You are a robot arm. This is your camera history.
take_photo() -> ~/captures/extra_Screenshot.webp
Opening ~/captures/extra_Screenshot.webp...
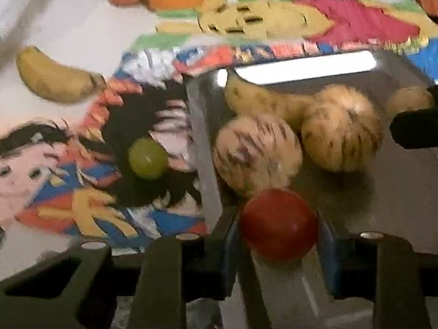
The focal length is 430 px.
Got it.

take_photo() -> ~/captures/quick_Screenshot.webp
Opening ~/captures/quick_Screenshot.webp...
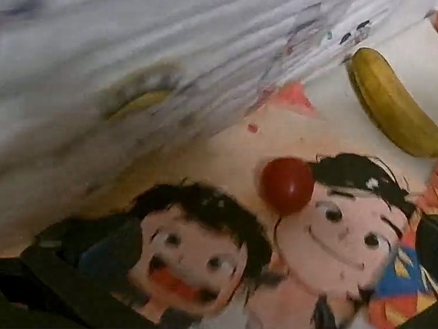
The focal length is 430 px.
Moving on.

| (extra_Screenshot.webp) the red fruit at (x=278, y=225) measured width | 26 mm |
